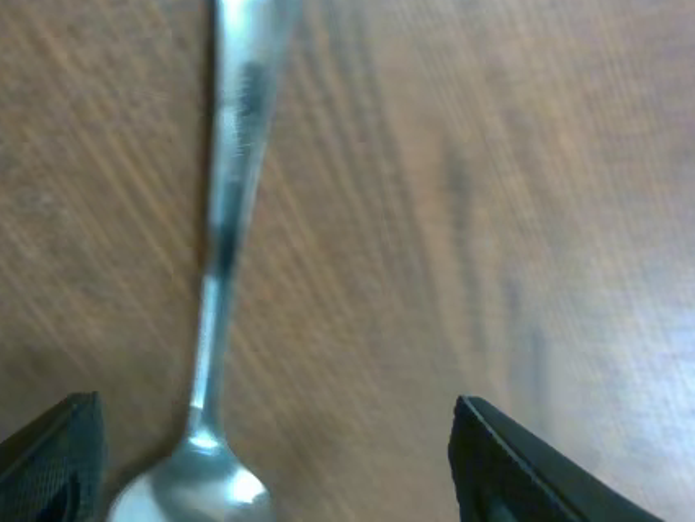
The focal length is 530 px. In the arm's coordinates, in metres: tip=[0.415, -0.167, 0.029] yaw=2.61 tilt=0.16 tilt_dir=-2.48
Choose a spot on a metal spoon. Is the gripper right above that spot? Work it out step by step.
Metal spoon: pixel (219, 244)
Spot straight below the gripper: (263, 325)
Offset right in the picture ≈ -0.010 m
Offset up in the picture ≈ 0.021 m
Picture right, in the arm's axes = (cos(yaw), sin(yaw)) = (cos(2.61), sin(2.61)) = (-0.862, 0.507)
Picture up, in the arm's axes = (-sin(yaw), cos(yaw)) = (-0.507, -0.862)
Move = offset right × picture right + offset up × picture up = -0.010 × (-0.862, 0.507) + 0.021 × (-0.507, -0.862) = (-0.002, -0.023) m
New position = tip + move = (0.415, -0.167) + (-0.002, -0.023) = (0.413, -0.190) m
Length of the move = √((-0.002)² + (-0.023)²) = 0.023 m
Lined up (within 0.02 m)? 0.023 ≥ 0.02, so no
